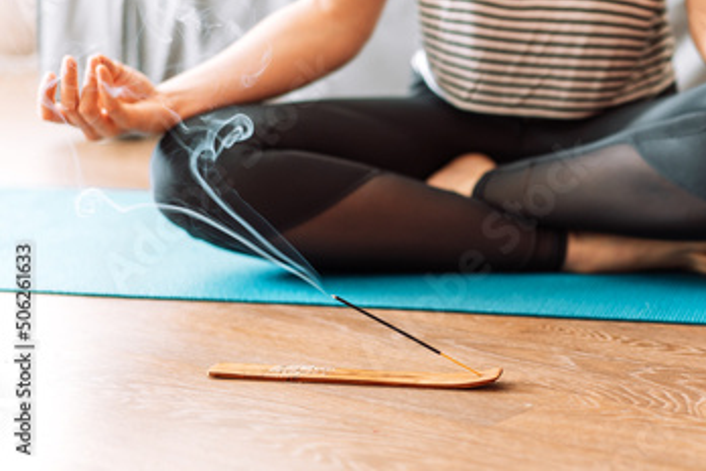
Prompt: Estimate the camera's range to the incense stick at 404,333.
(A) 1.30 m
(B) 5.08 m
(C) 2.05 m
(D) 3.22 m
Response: A

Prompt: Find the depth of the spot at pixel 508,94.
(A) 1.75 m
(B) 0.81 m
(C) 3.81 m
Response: A

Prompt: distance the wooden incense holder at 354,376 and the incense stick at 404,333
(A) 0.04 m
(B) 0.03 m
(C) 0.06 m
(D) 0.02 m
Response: C

